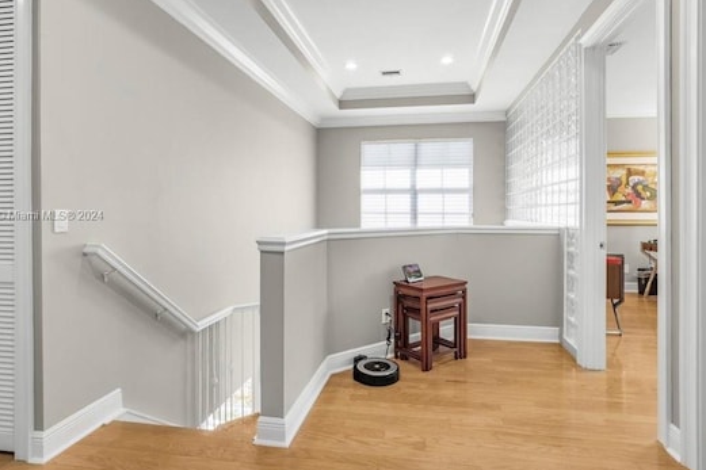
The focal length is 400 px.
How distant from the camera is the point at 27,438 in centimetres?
193

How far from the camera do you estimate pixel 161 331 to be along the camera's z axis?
8.88 feet

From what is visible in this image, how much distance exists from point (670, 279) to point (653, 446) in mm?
826

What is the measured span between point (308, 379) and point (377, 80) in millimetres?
3785

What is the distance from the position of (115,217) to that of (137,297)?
484 mm

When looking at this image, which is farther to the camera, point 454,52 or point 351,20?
point 454,52

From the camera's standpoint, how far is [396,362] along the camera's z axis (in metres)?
3.12

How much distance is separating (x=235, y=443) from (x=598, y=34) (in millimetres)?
3270

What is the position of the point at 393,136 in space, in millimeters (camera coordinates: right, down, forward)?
(622, -1505, 6008)

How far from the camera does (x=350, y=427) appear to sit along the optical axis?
7.25ft

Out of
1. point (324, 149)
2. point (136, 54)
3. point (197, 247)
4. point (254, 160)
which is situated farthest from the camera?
point (324, 149)

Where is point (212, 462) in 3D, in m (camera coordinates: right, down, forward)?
(-0.64, 1.04, 1.92)

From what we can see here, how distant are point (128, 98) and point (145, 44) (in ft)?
1.31

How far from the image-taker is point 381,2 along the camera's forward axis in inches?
122

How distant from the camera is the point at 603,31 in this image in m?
2.50

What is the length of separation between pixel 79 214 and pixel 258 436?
143 centimetres

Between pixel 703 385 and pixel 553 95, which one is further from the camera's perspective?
pixel 553 95

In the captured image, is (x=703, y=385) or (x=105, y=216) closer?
(x=703, y=385)

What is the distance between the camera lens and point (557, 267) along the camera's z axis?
3.50 meters

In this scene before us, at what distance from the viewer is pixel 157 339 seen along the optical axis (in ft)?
8.76

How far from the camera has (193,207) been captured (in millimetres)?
3015

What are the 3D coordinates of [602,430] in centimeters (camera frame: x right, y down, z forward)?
(132, 103, 214)

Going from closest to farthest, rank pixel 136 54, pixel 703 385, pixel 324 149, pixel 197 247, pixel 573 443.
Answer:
pixel 703 385 < pixel 573 443 < pixel 136 54 < pixel 197 247 < pixel 324 149
